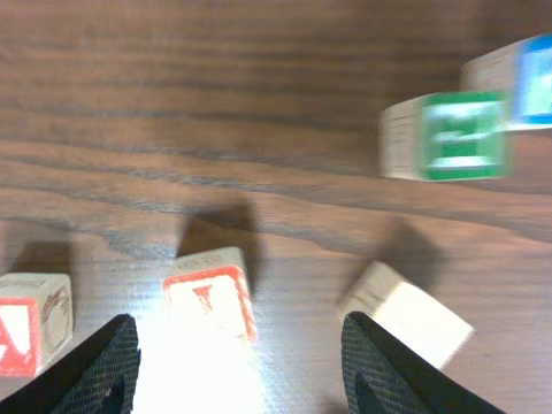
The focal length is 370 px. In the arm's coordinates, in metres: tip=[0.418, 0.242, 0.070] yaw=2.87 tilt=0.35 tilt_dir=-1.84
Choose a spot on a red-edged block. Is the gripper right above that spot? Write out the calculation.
Red-edged block: pixel (206, 286)
Where the gripper would land: (234, 292)
Error right in the picture ≈ -0.010 m
Error up in the picture ≈ 0.002 m
Picture right, in the arm's axes = (cos(yaw), sin(yaw)) = (cos(2.87), sin(2.87)) = (-0.963, 0.268)
Picture up, in the arm's axes = (-sin(yaw), cos(yaw)) = (-0.268, -0.963)
Move = error right · picture right + error up · picture up = -0.010 · (-0.963, 0.268) + 0.002 · (-0.268, -0.963) = (0.009, -0.005) m
Goal = tip + move = (0.418, 0.242) + (0.009, -0.005) = (0.427, 0.237) m
Length of the move = √(0.009² + (-0.005)²) = 0.010 m
Lined up (within 0.02 m)? 0.010 < 0.02, so yes
